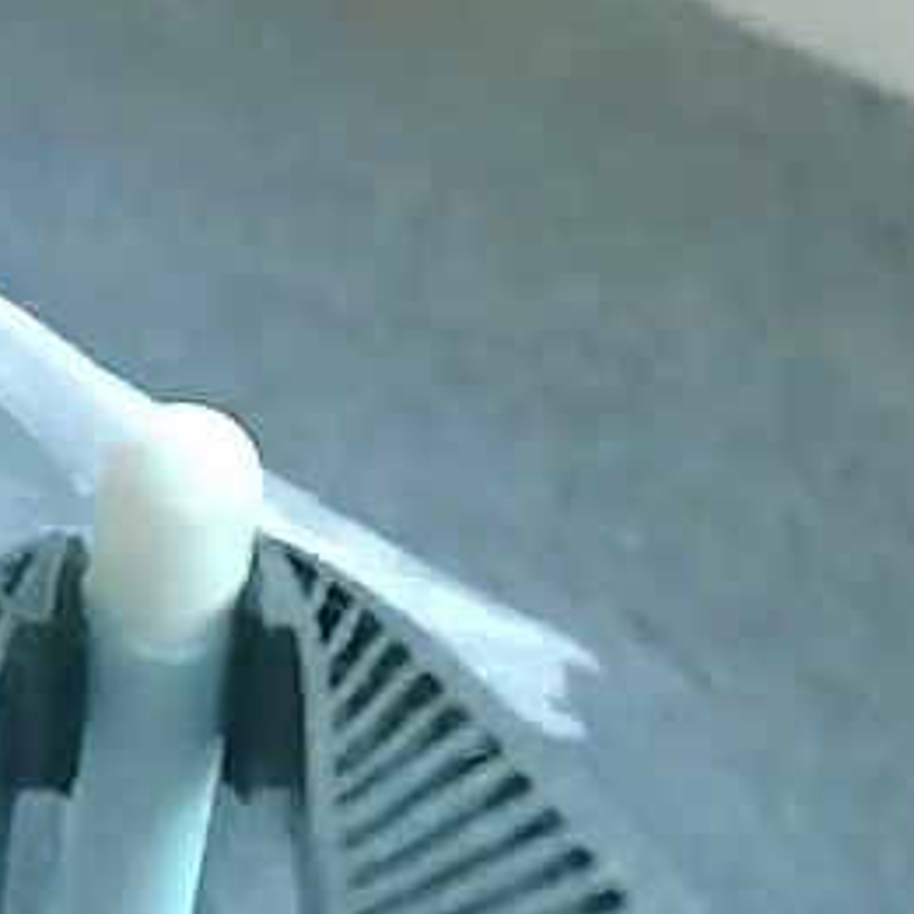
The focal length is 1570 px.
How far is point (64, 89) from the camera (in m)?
0.57
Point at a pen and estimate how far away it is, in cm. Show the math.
Location: (166, 499)
Endpoints: (79, 754), (221, 775)
Size in pixels = √((221 - 79)² + (775 - 754)²) = 144 px
True size ≈ 1.2 cm
Depth = focal length · true size / size in pixels = 1570 · 1.2 / 144 = 13.1 cm
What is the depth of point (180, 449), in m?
0.12
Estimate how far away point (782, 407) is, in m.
0.45
